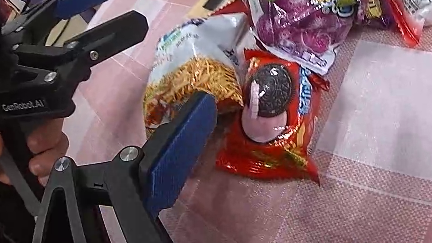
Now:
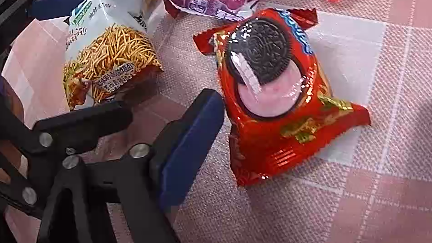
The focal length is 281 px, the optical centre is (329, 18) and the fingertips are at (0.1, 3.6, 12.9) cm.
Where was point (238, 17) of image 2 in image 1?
[322, 60]
